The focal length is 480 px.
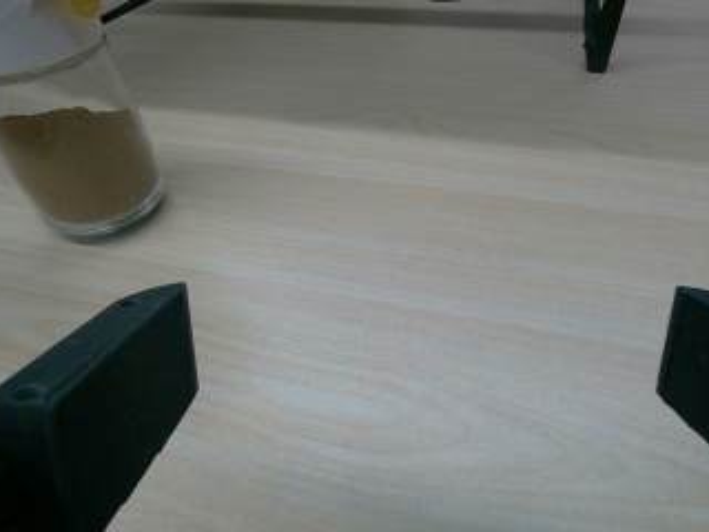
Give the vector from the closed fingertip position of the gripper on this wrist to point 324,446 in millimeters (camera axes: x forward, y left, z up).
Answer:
(39, 24, -50)

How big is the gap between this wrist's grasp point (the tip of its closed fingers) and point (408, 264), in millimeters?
95

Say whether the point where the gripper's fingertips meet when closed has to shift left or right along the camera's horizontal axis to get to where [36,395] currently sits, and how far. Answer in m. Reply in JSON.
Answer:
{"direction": "left", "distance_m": 0.053}

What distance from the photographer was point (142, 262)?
0.219m

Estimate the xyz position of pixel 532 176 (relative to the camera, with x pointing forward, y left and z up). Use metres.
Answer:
(0.247, -0.093, 0.047)

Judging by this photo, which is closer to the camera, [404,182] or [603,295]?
[603,295]

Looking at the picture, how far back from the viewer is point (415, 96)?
1.055 ft

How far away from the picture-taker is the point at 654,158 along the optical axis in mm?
250

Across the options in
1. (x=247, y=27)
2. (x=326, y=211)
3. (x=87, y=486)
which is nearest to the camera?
(x=87, y=486)

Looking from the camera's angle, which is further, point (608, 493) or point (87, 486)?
point (608, 493)

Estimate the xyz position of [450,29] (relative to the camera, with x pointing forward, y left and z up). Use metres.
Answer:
(0.410, -0.084, 0.204)

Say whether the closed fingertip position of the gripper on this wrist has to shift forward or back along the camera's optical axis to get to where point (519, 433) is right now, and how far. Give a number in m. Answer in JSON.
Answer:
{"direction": "forward", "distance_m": 0.036}

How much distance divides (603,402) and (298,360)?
104 millimetres

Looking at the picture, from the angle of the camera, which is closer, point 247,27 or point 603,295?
point 603,295

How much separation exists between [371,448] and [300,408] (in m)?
0.027

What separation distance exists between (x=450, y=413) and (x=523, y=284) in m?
0.067

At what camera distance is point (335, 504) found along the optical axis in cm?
13.7

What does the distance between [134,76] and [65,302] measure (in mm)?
239

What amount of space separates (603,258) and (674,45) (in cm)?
27.2

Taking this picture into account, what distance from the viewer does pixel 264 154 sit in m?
0.280

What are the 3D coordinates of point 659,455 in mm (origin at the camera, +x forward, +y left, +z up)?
(139, -92, -57)

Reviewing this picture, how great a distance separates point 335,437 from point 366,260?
0.082 m

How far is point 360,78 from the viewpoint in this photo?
1.137 ft

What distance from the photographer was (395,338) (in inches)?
7.03

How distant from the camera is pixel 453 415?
15.4 centimetres

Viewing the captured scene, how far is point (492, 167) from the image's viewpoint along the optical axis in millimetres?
255

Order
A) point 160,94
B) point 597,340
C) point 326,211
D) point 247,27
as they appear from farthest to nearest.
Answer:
point 247,27, point 160,94, point 326,211, point 597,340
